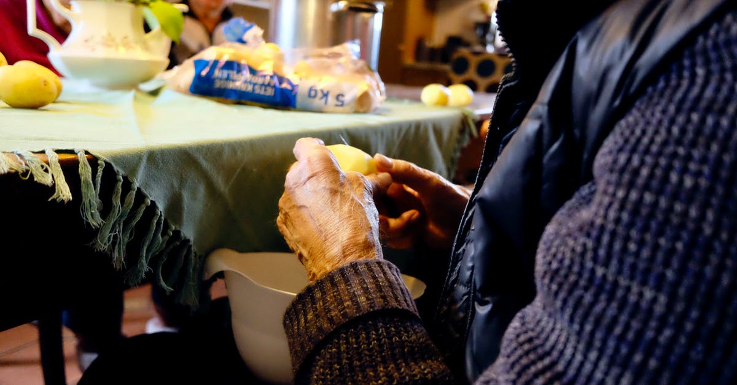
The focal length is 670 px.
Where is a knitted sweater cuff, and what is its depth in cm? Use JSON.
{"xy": [343, 303], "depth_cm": 58.2}
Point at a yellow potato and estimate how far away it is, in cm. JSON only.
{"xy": [353, 159], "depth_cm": 75.5}
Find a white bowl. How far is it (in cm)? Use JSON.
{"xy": [265, 304], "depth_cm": 69.1}
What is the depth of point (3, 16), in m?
1.04
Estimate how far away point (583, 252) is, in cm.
45.1
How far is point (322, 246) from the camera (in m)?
0.65
